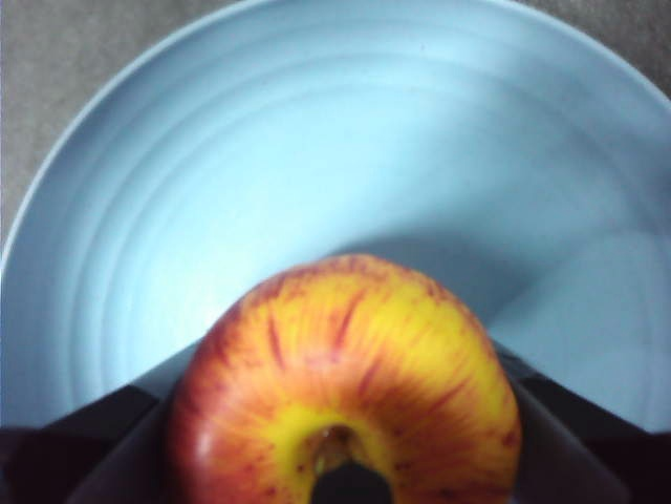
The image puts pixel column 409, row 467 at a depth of 79 millimetres.
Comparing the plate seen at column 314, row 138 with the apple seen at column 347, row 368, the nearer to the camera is the apple.
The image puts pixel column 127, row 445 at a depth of 81 millimetres.
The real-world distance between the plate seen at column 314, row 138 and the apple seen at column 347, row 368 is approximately 78 millimetres.
